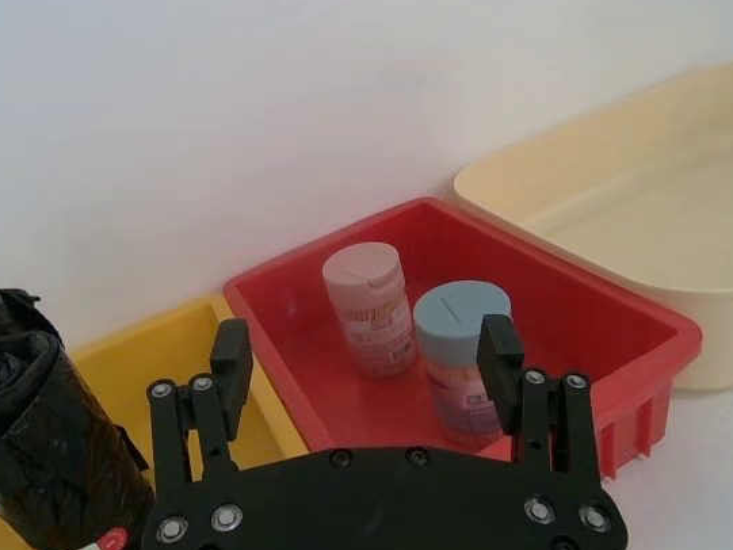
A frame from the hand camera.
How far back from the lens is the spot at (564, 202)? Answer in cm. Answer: 52.1 centimetres
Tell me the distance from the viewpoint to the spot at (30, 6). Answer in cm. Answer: 28.9 centimetres
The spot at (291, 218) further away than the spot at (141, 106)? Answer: Yes
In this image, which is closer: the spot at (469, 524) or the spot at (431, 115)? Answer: The spot at (469, 524)
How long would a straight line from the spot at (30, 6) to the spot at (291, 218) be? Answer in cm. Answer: 20.3 centimetres
